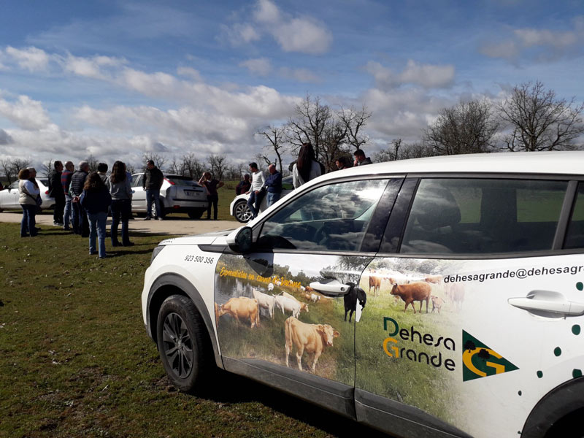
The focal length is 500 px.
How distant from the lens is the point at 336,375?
2.61 meters

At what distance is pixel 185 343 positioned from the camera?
3.73m

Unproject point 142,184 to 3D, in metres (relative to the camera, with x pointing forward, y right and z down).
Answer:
(17.00, -5.10, -1.18)

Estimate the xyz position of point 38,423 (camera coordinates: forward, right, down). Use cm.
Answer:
(334, -170, 138)

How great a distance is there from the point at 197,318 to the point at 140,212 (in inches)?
575

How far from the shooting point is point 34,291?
7320 millimetres

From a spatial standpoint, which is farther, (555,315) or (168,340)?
(168,340)

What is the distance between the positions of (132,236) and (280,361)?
9.73 m

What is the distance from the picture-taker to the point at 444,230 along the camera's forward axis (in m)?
2.40

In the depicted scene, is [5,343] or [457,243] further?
[5,343]

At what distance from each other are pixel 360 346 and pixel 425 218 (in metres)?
0.71

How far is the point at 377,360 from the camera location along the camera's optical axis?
7.84 feet

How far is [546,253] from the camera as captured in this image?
1971 mm

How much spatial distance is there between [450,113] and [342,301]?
229ft

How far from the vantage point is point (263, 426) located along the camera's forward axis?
10.9 feet

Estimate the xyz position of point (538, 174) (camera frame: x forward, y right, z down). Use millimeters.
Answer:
(2123, 1051, -188)

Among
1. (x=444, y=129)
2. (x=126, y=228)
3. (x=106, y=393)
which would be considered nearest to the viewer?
(x=106, y=393)

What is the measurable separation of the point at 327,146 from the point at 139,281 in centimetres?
6815

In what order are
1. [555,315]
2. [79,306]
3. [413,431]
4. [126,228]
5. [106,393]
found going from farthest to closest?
[126,228], [79,306], [106,393], [413,431], [555,315]

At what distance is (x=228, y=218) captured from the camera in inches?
794

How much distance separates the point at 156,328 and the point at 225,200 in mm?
43467

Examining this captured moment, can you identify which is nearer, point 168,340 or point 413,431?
point 413,431

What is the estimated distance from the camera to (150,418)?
3.43 m
